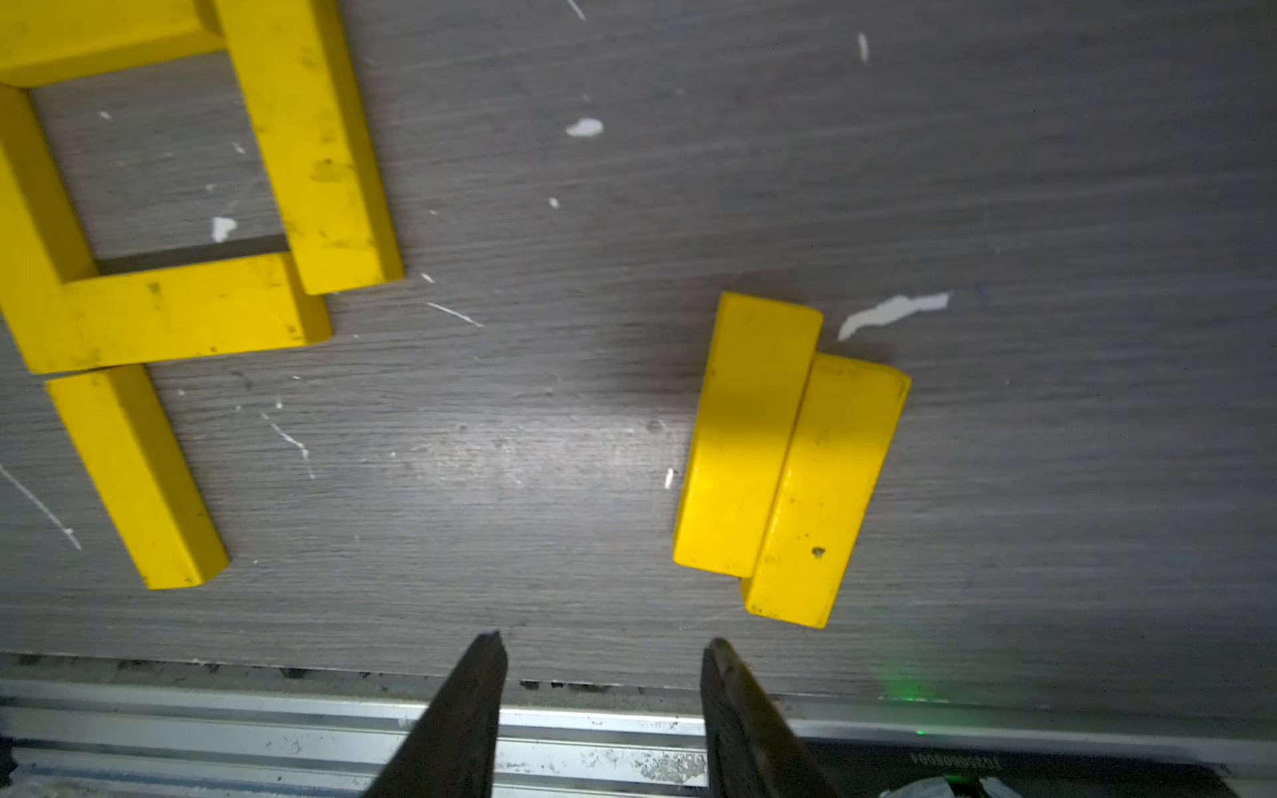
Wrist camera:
Width of the yellow bar seen at 853,400 please.
a) 64 millimetres
b) 13 millimetres
c) 141 millimetres
d) 29 millimetres
d
Give the true size of the yellow bar seen at 853,400 along its longest axis.
a) 90 millimetres
b) 143 millimetres
a
